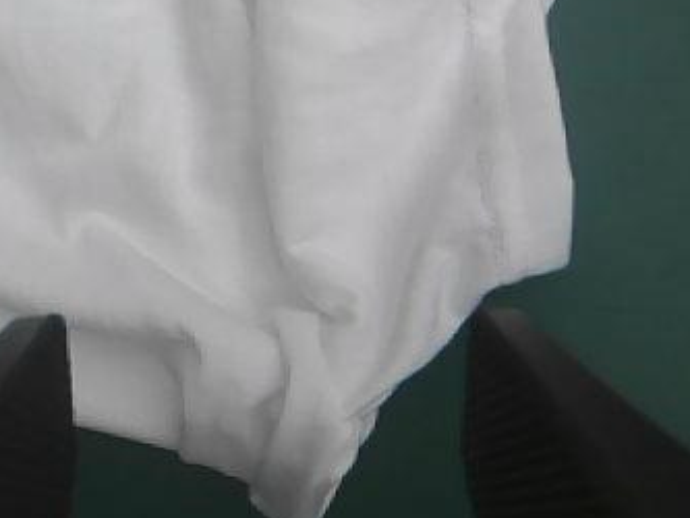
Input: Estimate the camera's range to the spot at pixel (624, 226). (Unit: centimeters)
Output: 27.6cm
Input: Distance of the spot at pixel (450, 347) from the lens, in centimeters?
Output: 28.1cm
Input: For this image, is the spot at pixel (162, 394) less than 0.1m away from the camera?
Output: No
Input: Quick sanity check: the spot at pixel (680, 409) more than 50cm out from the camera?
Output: No
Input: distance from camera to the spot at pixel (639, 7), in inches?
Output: 10.6in
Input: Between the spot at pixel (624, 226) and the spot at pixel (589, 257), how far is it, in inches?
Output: 0.5in
